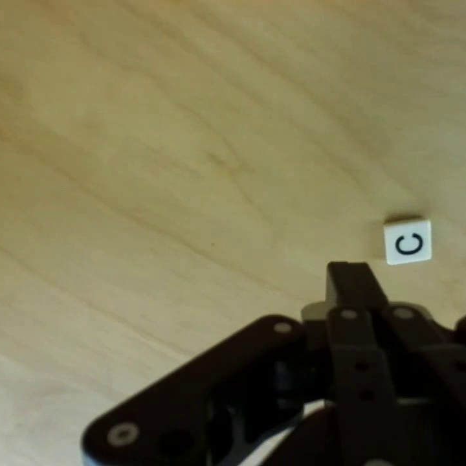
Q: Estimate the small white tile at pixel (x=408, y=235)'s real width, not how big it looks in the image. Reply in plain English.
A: Around 0.019 meters across.
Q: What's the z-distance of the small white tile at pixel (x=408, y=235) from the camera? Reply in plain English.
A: Close to 0.200 meters.
